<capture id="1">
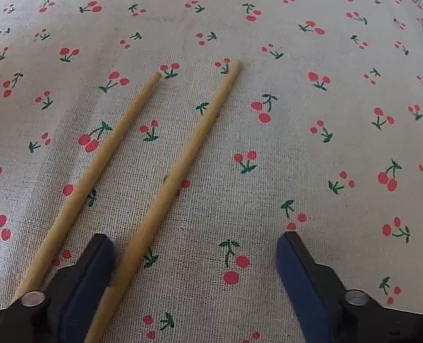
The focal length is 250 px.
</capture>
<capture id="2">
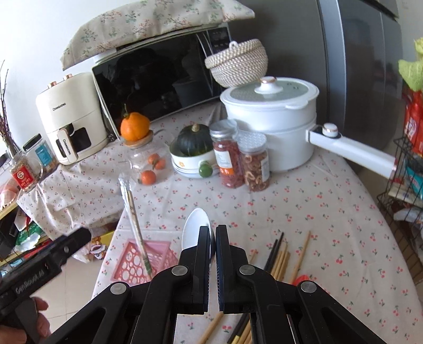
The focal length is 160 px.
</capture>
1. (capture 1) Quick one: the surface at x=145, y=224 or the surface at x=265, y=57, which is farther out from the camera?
The surface at x=265, y=57
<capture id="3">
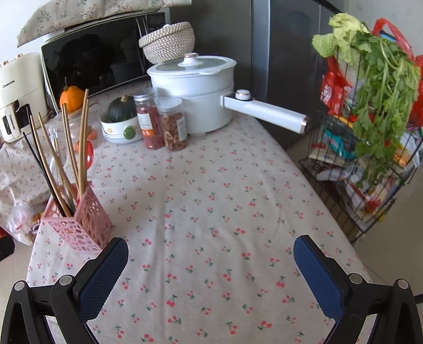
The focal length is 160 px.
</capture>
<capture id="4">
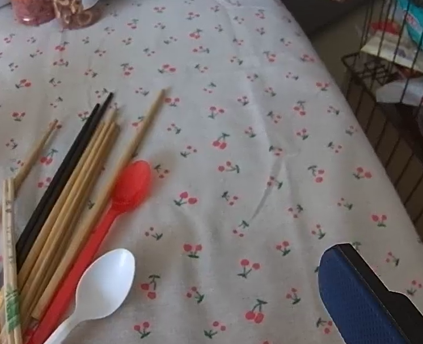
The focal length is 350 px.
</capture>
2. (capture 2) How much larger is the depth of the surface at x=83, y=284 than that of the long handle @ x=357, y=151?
0.309 m
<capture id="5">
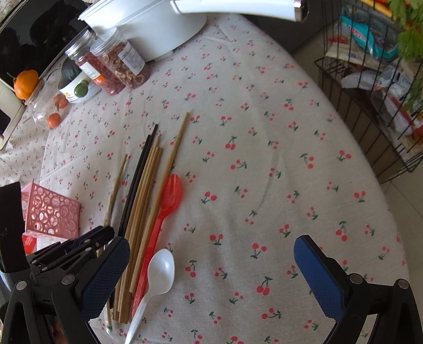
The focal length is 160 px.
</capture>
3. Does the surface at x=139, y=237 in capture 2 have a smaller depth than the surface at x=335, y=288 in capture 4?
No
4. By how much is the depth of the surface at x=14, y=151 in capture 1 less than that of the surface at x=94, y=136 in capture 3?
0.389 m
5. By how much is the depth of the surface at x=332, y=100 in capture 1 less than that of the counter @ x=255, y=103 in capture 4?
0.237 m
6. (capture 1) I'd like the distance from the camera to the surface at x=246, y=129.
0.144 m
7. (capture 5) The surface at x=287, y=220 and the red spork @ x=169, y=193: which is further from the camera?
The red spork @ x=169, y=193
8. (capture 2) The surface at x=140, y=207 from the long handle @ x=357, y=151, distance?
0.503 m
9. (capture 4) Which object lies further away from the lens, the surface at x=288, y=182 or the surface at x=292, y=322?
The surface at x=288, y=182
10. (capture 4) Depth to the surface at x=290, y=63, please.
0.425 m
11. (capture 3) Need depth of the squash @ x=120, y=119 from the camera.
0.467 m
